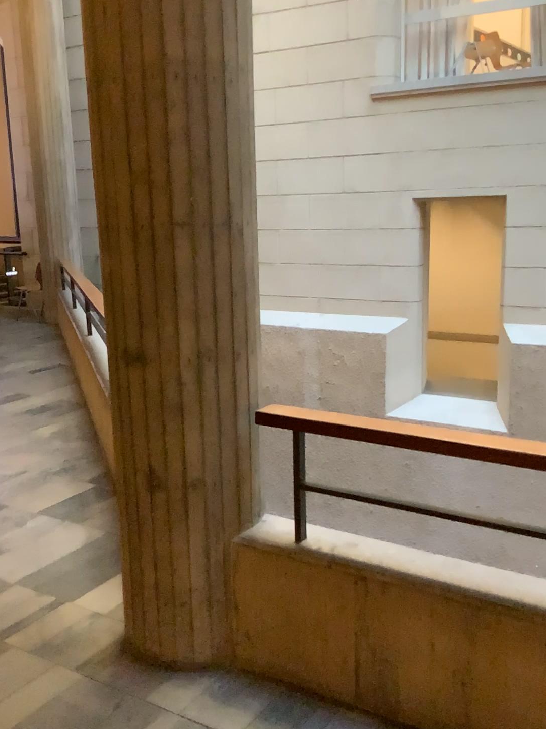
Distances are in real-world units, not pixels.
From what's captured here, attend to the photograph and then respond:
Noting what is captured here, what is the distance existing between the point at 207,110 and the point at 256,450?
3.79ft

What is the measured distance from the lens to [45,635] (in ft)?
9.85

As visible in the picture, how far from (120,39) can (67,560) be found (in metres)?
2.30

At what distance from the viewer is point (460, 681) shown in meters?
2.38

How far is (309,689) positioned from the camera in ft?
8.70

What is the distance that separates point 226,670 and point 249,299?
50.4 inches

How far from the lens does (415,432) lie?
7.82ft

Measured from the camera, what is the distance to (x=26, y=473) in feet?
15.5

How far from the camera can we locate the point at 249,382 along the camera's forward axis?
2.74 metres

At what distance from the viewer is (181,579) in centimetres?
274

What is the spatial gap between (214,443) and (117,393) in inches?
14.2

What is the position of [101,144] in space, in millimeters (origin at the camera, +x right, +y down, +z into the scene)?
(-535, -685, 2480)

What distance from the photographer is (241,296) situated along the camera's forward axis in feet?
8.65

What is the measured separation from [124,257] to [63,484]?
2.40 metres

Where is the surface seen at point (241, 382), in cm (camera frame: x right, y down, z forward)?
(-11, 6, 269)

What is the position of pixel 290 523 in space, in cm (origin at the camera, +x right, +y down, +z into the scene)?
(6, 54, 276)

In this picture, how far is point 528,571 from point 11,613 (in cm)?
199

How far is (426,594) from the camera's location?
7.84 ft
